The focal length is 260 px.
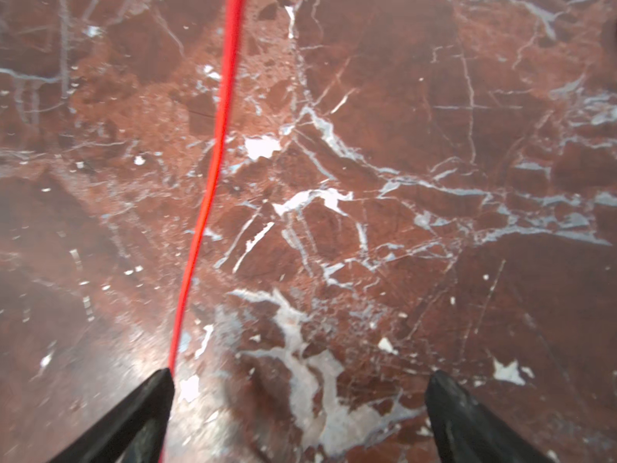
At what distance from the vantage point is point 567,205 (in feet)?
0.429

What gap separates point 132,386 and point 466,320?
0.162m

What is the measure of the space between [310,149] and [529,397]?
0.146 meters

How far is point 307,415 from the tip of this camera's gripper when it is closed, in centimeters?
3.4

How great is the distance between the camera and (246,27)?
0.589ft

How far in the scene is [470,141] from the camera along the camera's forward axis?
14.3cm

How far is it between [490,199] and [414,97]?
6.7cm

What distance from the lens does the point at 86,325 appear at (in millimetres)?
135

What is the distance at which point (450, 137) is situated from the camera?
0.145m

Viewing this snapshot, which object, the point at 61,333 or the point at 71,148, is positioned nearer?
the point at 61,333

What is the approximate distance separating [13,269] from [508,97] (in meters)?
0.299

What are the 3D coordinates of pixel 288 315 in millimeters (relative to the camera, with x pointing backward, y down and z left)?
(-128, 39, 10)

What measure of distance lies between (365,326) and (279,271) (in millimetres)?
48

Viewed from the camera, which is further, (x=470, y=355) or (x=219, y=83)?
(x=219, y=83)

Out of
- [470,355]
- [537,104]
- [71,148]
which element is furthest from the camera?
[71,148]

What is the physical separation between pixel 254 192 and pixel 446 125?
11.1cm

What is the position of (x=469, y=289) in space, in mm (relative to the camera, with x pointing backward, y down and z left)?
(-124, 25, -74)

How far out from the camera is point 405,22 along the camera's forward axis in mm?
168

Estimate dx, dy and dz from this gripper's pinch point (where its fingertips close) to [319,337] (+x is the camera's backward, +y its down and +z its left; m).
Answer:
(-0.030, -0.004, -0.010)

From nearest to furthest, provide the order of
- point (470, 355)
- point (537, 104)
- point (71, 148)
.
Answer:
point (470, 355)
point (537, 104)
point (71, 148)

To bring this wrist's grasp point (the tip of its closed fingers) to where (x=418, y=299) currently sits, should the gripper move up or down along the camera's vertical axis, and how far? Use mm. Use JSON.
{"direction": "up", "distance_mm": 21}

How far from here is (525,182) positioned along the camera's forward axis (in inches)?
5.32

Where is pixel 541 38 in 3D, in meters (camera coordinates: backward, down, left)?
(-0.156, -0.103, -0.132)

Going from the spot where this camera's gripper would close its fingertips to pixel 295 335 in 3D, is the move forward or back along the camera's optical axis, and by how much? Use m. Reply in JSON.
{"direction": "forward", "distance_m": 0.031}

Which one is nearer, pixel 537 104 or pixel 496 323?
pixel 496 323

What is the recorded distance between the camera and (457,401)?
0.253 feet

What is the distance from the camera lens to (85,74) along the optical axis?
18.3cm
